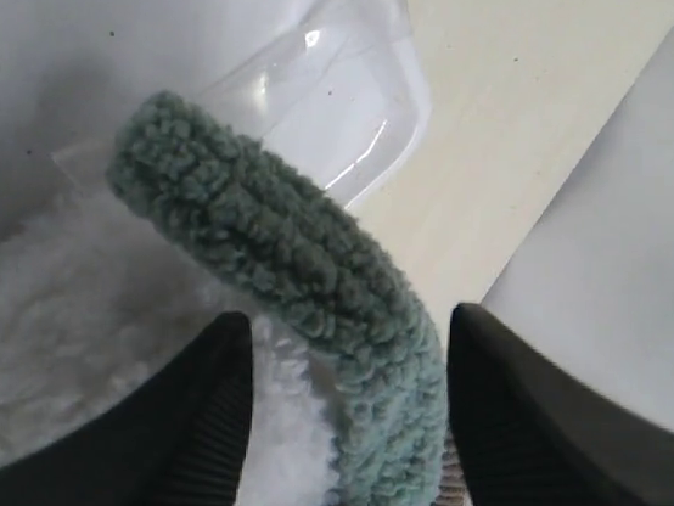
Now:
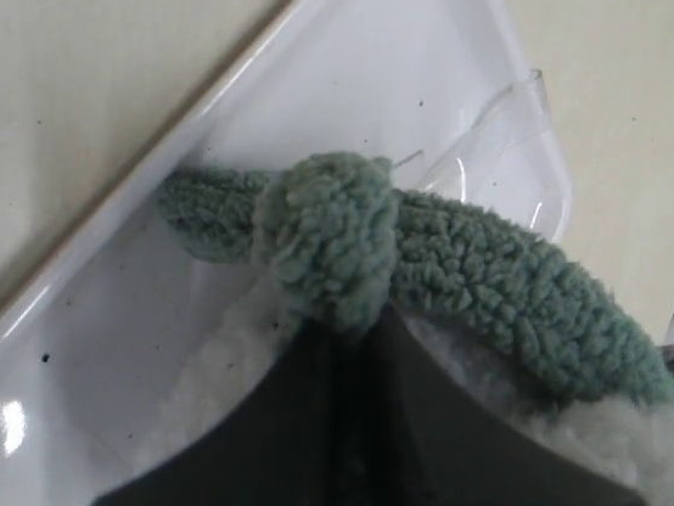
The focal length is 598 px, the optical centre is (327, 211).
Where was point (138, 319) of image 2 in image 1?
out of view
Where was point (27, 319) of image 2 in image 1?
out of view
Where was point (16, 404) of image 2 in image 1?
out of view
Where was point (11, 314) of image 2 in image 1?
out of view
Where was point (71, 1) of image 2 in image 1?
out of view
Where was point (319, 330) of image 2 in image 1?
on the gripper
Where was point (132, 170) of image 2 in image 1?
out of view
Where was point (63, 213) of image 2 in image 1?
out of view
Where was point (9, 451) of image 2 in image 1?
out of view
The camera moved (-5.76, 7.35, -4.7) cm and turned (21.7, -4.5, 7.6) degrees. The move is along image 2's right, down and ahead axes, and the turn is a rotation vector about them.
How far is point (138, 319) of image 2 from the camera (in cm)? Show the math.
Same point in image 1: out of view, so can't triangulate
Depth by eye ≈ 18.6 cm
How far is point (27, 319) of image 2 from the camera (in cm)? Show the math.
Same point in image 1: out of view, so can't triangulate
Depth by eye ≈ 16.5 cm
